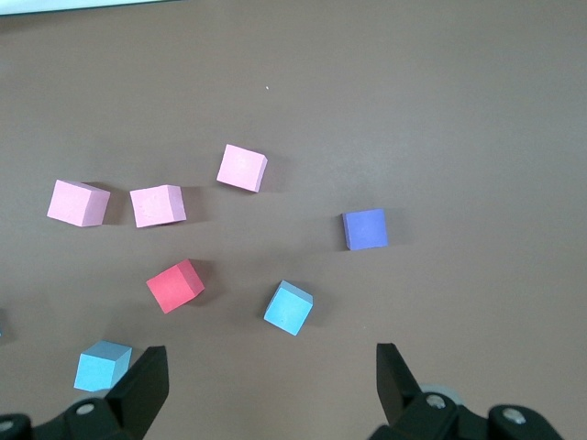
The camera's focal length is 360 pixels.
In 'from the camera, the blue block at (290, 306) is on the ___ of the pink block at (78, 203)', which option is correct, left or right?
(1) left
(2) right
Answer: 2
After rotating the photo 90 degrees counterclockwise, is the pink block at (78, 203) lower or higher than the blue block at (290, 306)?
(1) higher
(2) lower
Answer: 2
